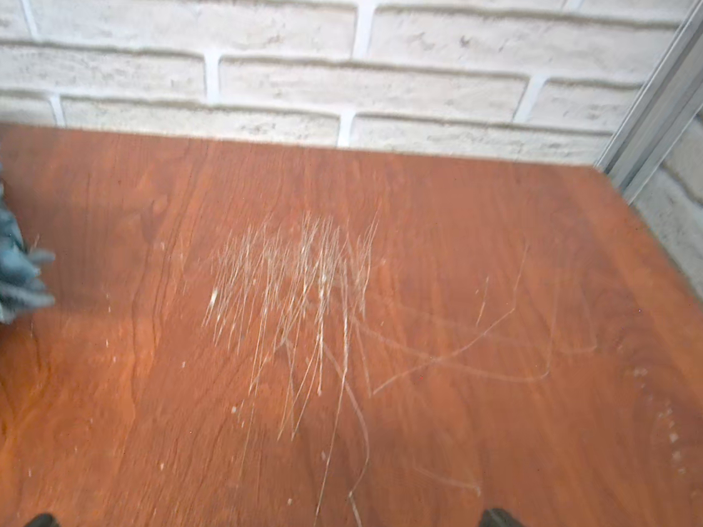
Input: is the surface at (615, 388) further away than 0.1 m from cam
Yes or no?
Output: Yes
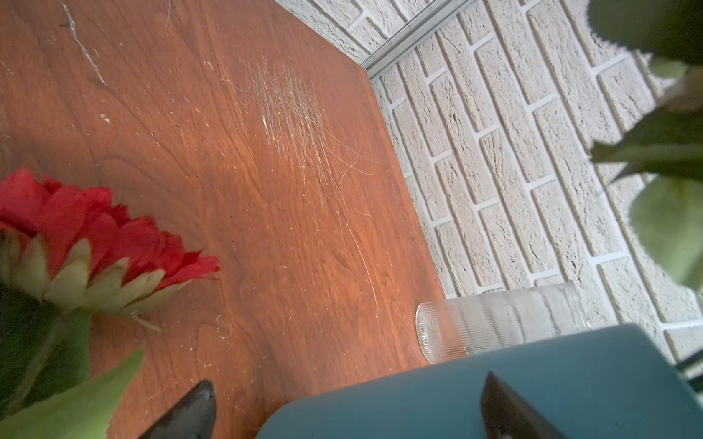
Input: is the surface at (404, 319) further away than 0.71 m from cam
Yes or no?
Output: No
